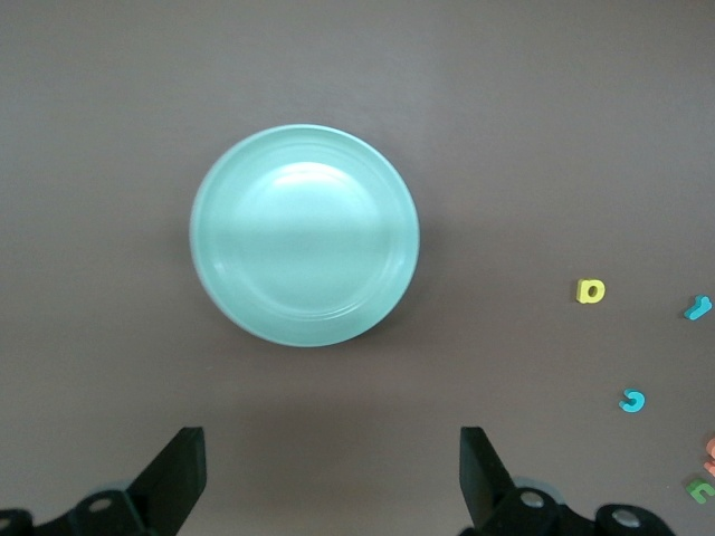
The camera's distance to the spot at (340, 322) comes out to 0.411 metres.
The depth of the spot at (533, 136) is 0.397 metres.
Straight-line distance, the green plate at (304, 235) to the spot at (364, 508): 0.311 metres.
Checking the spot at (150, 210) against the spot at (429, 433), the farther from the camera turns out to be the spot at (429, 433).
